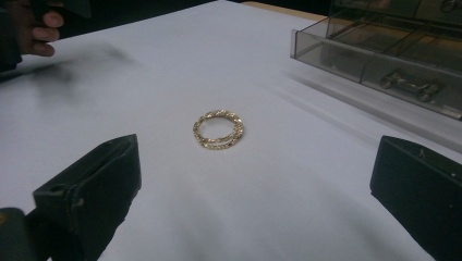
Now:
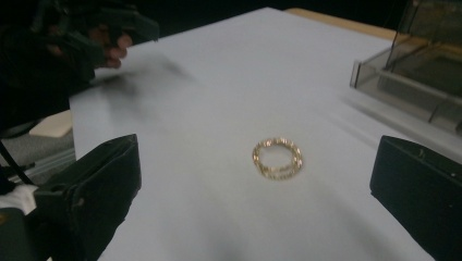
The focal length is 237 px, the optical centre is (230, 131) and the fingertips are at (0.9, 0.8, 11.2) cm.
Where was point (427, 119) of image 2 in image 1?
[358, 80]
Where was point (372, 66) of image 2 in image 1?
[310, 34]
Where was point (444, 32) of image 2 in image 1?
[375, 5]
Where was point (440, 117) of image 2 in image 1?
[369, 76]
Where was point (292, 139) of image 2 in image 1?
[233, 111]
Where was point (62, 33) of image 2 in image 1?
out of view
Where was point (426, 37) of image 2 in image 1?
[359, 12]
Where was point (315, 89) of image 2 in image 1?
[260, 66]
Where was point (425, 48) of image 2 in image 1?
[360, 24]
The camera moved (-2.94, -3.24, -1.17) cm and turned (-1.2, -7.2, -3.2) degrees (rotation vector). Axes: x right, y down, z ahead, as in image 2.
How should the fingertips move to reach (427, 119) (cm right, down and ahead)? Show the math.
Match in image 1: (358, 80)
Lens distortion: small
Without the rotation = (358, 80) rotated by (1.2, 7.2, 3.2) degrees = (403, 79)
Parallax in y = 79 - 119 = -40 px
Pixels from centre = 79 - 131 = -52 px
Depth = (focal length × move down - pixels from centre × move ahead) / parallax = (237 × (-3.24) - (-52) × (-1.17)) / (-40) = (-767.88 - 60.84) / (-40) = -828.72 / (-40) = 20.7 cm
Right of the camera ≈ 17.4 cm
Down from the camera ≈ -1.1 cm
Offset = (right, down, depth) - fingertips = (17.4, -1.1, 20.7) - (0.9, 0.8, 11.2) = (16.5, -1.9, 9.5) cm
If I closed now, would that point be between the fingertips? no
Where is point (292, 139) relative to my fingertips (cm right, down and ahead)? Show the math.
Match in image 1: (233, 111)
Lens distortion: small
Without the rotation = (233, 111) rotated by (1.2, 7.2, 3.2) degrees = (264, 107)
Parallax in y = 107 - 139 = -32 px
Pixels from centre = 107 - 131 = -24 px
Depth = (focal length × move down - pixels from centre × move ahead) / parallax = (237 × (-3.24) - (-24) × (-1.17)) / (-32) = (-767.88 - 28.08) / (-32) = -795.96 / (-32) = 24.9 cm
Right of the camera = (x - centre x) × depth / focal length = (292 - 230) × 24.9 / 237 = 6.5 cm
Down from the camera = (y - centre y) × depth / focal length = (139 - 131) × 24.9 / 237 = 0.8 cm
Offset = (right, down, depth) - fingertips = (6.5, 0.8, 24.9) - (0.9, 0.8, 11.2) = (5.6, 0.0, 13.7) cm
If I closed now, would that point be between the fingertips? no
